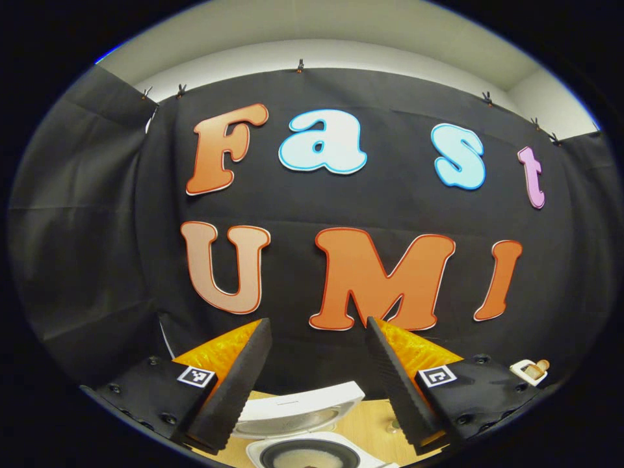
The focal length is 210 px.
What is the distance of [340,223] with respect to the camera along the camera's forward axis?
49.4 centimetres

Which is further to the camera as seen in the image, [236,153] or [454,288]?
[236,153]

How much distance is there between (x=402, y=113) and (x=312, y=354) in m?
0.851

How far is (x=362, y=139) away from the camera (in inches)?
19.19

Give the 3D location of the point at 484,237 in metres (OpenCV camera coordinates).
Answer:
(0.493, 0.010, 0.443)

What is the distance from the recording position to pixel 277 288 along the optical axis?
1.721 feet

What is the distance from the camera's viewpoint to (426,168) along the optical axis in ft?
1.525

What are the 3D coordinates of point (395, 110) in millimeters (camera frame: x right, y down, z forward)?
(242, -412, 472)

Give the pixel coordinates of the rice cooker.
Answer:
[305, 442]

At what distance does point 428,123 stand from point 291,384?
3.459 feet

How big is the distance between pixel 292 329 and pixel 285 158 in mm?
532

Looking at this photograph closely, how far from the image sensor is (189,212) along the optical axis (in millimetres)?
568

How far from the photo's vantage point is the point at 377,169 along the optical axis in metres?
0.483

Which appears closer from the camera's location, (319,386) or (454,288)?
(454,288)

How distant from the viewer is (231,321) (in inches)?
22.56

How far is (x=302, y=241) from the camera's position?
0.507m

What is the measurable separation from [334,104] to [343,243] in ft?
1.493
